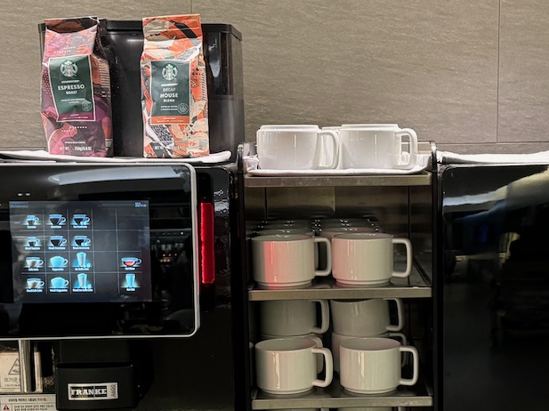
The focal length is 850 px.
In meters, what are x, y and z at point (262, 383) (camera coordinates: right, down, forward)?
(-0.02, 0.28, 1.32)

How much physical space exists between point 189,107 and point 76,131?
0.19 meters

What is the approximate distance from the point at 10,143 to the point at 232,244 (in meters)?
0.83

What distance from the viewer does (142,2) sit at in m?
1.85

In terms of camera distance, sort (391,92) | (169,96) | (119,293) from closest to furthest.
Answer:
(119,293), (169,96), (391,92)

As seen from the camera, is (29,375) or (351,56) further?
(351,56)

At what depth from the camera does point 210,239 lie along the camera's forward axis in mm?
1211

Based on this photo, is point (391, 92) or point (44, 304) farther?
point (391, 92)

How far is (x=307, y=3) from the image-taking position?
6.00 ft

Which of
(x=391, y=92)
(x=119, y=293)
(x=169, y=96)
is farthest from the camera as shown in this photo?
(x=391, y=92)

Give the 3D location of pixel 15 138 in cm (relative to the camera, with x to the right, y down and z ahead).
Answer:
(-55, -14, 190)

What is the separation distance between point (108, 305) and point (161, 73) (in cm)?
40

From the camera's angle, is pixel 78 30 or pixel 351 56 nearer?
pixel 78 30

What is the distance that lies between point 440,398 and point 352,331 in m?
0.18

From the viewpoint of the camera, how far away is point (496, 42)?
1.80m

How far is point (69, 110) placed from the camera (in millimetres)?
1397

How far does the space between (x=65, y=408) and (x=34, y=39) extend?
0.94 meters

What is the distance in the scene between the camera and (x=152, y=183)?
1163 mm

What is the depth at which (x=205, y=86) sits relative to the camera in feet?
4.55

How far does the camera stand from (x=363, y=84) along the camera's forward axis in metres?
1.82

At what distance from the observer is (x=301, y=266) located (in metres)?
1.30

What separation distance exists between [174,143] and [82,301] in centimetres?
32

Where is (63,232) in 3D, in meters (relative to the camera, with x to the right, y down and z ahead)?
(-0.28, 0.04, 1.17)
